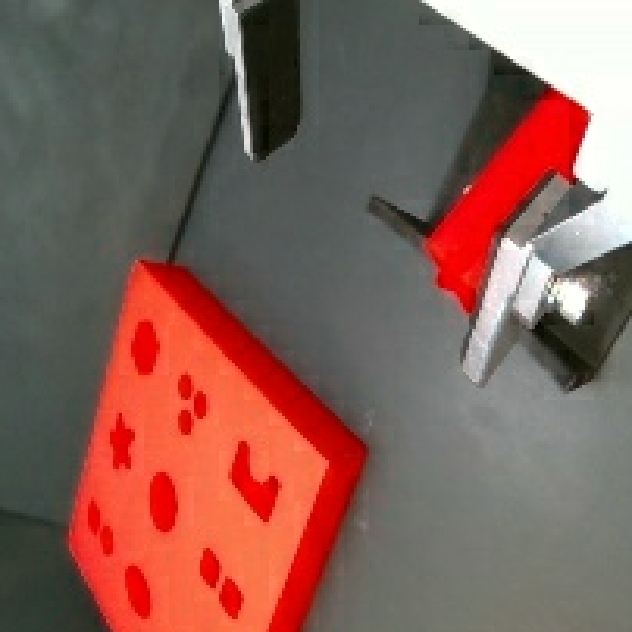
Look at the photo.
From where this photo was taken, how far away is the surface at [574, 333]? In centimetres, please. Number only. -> 25.8
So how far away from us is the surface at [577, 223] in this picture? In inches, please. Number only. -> 3.6
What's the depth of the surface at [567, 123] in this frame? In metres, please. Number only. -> 0.233
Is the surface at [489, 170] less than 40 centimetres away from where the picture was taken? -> Yes.
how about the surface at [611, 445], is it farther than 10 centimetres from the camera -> Yes.
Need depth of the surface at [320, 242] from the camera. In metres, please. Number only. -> 0.370
